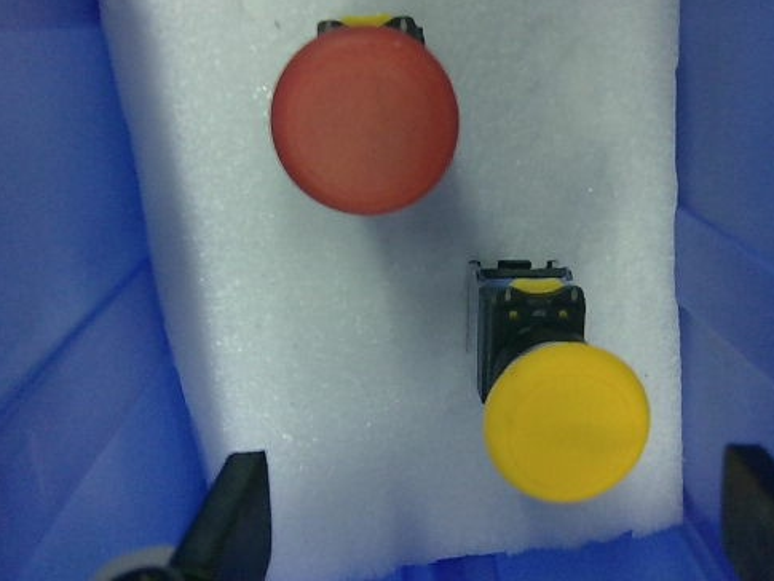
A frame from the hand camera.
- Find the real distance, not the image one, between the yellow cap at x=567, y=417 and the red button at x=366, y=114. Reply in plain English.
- Straight-line distance, the yellow cap at x=567, y=417 to the red button at x=366, y=114: 8.1 cm.
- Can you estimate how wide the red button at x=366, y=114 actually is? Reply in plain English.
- The span of the red button at x=366, y=114 from edge to edge is 3.7 cm.
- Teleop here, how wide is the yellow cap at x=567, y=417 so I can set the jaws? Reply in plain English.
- Measured across, the yellow cap at x=567, y=417 comes to 3.7 cm.
